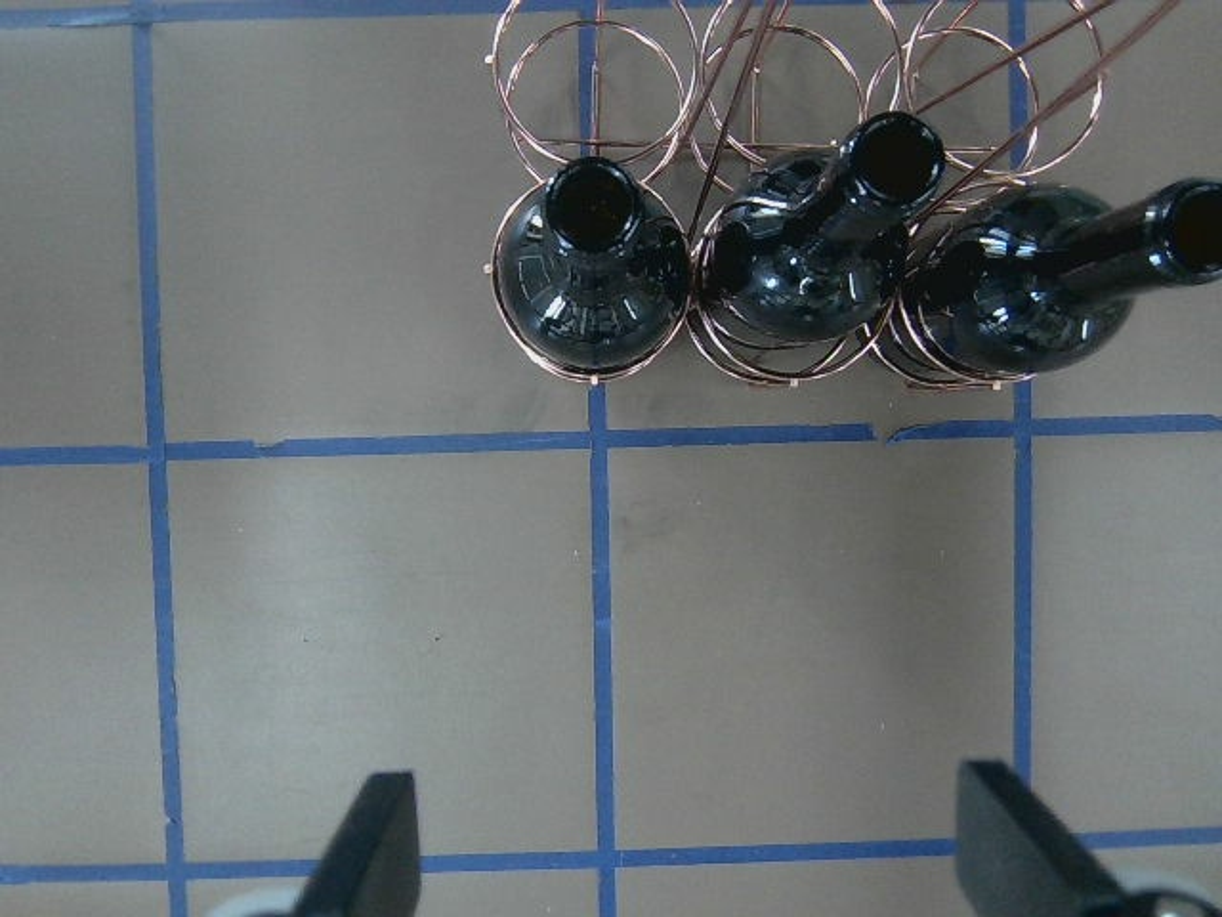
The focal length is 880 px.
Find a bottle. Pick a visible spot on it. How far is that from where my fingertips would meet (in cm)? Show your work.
Where the fingertips would meet: at (682, 784), depth ≈ 16.0 cm
Bottle: at (592, 266), depth ≈ 24.5 cm
Forward = object depth − fingertip depth = 24.5 − 16.0 = 8.5 cm
Right of the fingertips ≈ -1.9 cm
Down from the fingertips ≈ -11.2 cm
Straight-line distance = √(forward² + right² + down²) = √(8.5² + (-1.9)² + (-11.2)²) = 14.2 cm
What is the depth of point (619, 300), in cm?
30.9
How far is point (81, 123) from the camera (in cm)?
48.0
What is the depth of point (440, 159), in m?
0.484
